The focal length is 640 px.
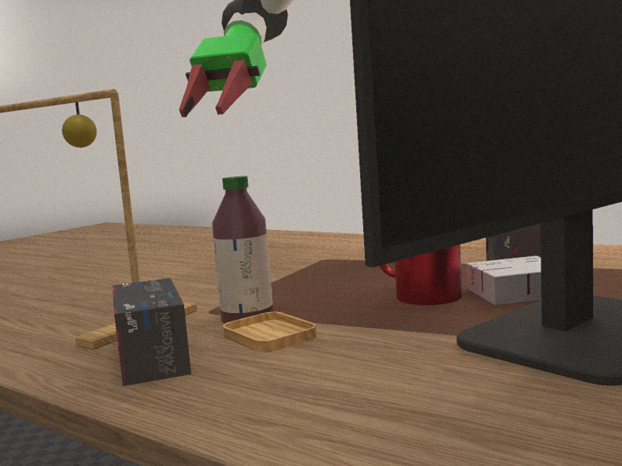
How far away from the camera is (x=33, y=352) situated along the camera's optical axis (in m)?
0.708

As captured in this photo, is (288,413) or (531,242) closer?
(288,413)

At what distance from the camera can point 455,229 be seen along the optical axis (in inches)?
19.04

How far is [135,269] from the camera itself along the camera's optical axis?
75.7 centimetres

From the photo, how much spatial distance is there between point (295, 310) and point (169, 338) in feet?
0.766

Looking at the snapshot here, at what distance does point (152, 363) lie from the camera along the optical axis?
0.593 metres

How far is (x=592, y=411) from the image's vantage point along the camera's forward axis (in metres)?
0.474

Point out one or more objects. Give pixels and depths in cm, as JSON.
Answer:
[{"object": "box", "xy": [506, 279], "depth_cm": 75.6}, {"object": "tray", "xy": [269, 331], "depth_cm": 71.3}, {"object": "ball", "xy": [79, 130], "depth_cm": 75.7}, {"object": "bottle", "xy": [241, 254], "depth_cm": 73.9}]

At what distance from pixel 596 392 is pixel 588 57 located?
11.88 inches

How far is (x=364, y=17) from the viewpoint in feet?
1.341

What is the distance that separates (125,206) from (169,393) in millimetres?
265

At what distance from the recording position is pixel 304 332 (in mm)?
676

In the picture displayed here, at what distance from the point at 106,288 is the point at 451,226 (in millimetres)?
679

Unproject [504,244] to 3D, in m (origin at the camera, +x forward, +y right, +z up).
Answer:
(0.980, 0.295, -0.017)

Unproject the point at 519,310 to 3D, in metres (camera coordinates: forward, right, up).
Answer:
(0.700, 0.228, -0.084)

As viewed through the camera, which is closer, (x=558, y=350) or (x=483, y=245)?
(x=558, y=350)

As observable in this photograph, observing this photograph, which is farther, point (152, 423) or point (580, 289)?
point (580, 289)

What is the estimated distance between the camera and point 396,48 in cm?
42.9
